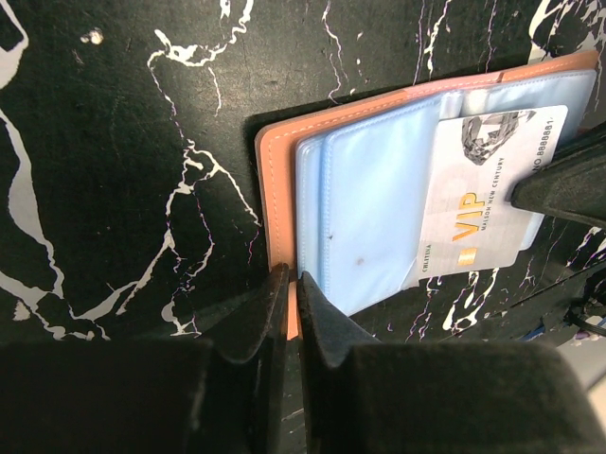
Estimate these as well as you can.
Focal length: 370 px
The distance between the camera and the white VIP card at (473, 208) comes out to 169 mm.
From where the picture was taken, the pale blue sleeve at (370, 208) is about 143 mm away.
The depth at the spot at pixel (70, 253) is 109 mm.
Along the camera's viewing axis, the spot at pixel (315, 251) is 142 mm out.
